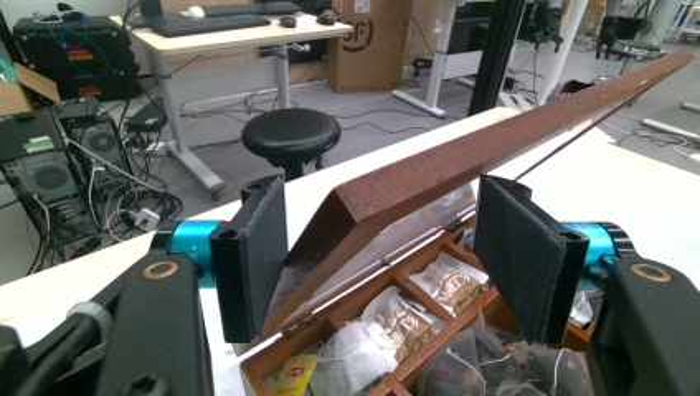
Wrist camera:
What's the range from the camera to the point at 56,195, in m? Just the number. 1.196
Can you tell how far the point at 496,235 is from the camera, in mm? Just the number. 97
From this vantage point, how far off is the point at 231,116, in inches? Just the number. 89.7
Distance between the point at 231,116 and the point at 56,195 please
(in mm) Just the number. 1219
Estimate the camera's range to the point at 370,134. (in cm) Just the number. 214.8
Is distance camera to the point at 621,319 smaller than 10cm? Yes.
